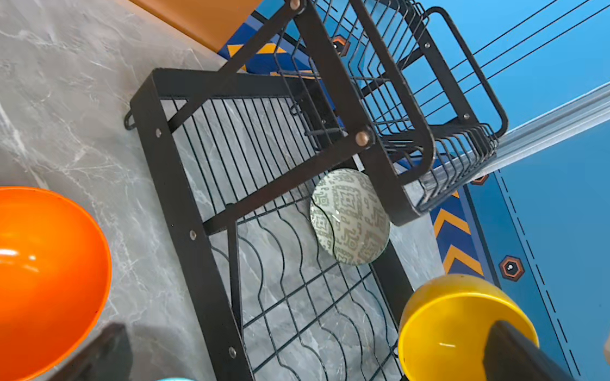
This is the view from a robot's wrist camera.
the spot at pixel [42, 335] depth value = 26.3 cm.
depth of the spot at pixel [205, 353] = 36.6 cm.
viewer distance to the spot at pixel [94, 319] = 26.4 cm.
the spot at pixel [296, 336] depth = 42.9 cm.
est. distance the spot at pixel [94, 319] to the spot at pixel [296, 336] = 22.2 cm.
